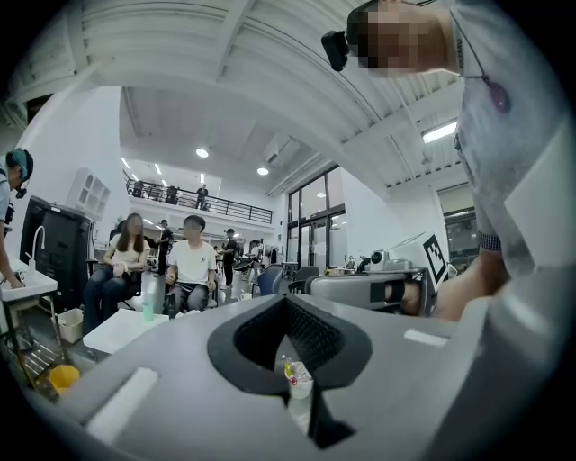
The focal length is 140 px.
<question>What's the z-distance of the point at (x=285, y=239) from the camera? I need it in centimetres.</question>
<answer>672.1 cm</answer>
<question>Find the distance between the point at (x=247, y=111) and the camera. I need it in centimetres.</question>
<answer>117.4 cm</answer>
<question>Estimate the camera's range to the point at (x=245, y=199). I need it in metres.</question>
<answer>7.331 m</answer>
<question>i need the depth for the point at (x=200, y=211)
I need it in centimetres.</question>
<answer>552.8 cm</answer>
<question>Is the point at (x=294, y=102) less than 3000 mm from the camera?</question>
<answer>yes</answer>
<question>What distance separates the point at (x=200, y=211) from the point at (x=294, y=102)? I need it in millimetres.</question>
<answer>5861 mm</answer>
